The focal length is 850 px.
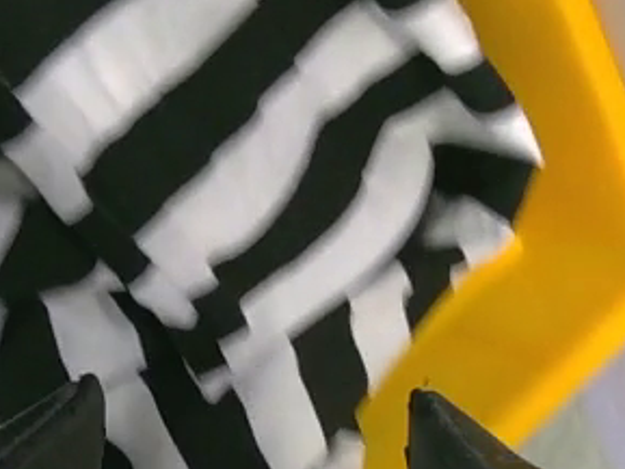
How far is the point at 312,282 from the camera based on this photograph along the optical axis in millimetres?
213

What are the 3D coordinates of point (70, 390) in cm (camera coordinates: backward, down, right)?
(-13.6, 2.6, -4.0)

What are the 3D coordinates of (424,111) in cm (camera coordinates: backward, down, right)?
(-24.4, -3.4, 3.2)

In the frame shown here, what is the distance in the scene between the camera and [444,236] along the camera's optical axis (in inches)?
9.40

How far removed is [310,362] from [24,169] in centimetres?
9.2

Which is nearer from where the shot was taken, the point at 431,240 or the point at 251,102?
the point at 251,102

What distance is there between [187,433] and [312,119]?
0.084 m

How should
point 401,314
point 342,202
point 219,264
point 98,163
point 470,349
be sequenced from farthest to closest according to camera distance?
1. point 470,349
2. point 401,314
3. point 342,202
4. point 219,264
5. point 98,163

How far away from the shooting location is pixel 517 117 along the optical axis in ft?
0.781

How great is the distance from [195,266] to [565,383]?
0.130 m

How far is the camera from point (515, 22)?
0.832 ft

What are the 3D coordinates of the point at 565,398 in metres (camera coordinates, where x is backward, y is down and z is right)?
(-0.256, 0.050, 0.077)

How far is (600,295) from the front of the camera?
26.9 centimetres

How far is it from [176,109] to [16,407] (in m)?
0.075

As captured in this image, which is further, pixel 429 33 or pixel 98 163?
pixel 429 33

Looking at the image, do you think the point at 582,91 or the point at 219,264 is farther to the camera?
the point at 582,91

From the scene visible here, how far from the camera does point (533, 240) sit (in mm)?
289

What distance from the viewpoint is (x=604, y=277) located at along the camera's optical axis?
272 millimetres

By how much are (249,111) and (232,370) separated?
0.202ft

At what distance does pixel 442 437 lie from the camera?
12.1 centimetres

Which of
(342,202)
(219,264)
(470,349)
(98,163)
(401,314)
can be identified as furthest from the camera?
(470,349)

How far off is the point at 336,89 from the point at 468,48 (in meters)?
0.037

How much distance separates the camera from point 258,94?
19.6cm
